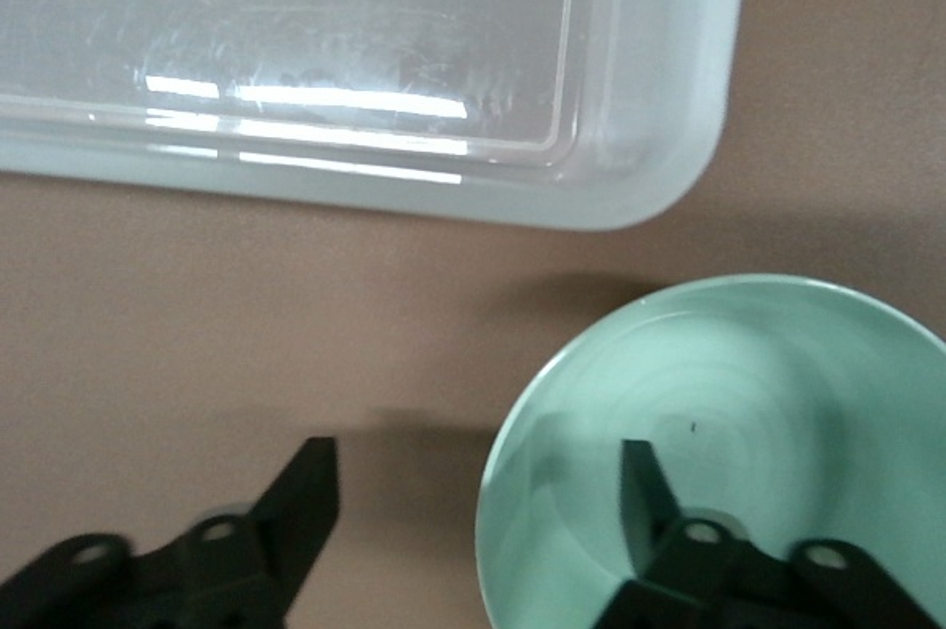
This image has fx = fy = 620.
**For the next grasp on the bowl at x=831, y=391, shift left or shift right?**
Right.

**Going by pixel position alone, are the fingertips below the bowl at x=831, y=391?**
Yes.

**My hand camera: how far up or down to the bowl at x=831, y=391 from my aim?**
Up 2.4 cm.

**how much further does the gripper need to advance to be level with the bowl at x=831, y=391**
Around 0.8 cm.

